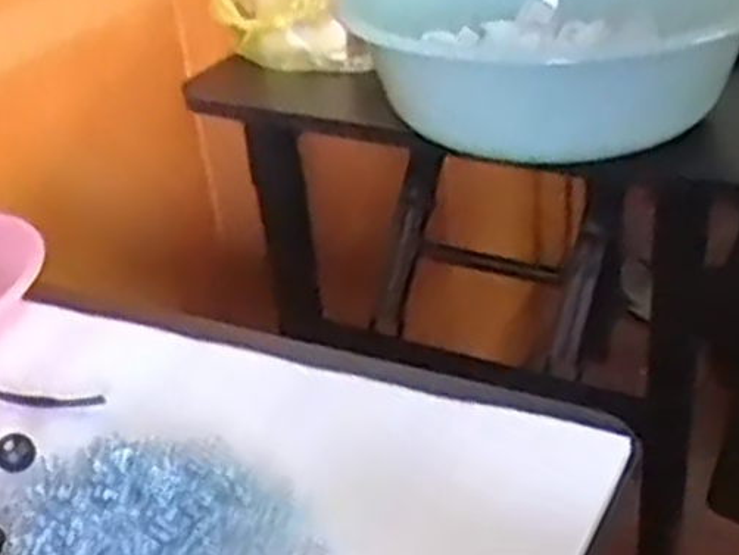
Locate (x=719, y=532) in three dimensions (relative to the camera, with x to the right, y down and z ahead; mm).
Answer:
(394, 287, 1238)

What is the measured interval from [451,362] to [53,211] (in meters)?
0.352

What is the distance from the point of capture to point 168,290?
3.228 ft

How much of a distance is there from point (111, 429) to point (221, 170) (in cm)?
43.3

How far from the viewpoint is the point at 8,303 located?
622mm

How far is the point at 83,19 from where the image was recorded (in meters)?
0.826

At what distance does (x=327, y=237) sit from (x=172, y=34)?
1.586 feet

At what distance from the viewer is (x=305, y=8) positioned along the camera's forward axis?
0.856 meters

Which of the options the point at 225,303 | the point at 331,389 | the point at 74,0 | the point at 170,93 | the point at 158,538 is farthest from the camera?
the point at 225,303

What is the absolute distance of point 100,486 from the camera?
1.524 feet

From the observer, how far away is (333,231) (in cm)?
135.2

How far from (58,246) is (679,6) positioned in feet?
1.721

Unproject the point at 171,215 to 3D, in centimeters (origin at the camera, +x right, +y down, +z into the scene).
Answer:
(-16.4, -5.0, 94.7)

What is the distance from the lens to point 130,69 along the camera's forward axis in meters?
0.866

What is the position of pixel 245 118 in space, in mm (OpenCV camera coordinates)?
(-97, -124, 900)

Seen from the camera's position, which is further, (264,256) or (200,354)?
(264,256)

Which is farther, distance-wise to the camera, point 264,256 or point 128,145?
point 264,256

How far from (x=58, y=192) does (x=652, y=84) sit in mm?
465

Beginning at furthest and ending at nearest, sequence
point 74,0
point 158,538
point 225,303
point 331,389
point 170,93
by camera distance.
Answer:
point 225,303, point 170,93, point 74,0, point 331,389, point 158,538

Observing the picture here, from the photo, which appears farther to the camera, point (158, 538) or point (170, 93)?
point (170, 93)

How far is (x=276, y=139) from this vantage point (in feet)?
2.980

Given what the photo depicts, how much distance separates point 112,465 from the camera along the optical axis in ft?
1.543

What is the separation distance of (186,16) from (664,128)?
0.406 meters
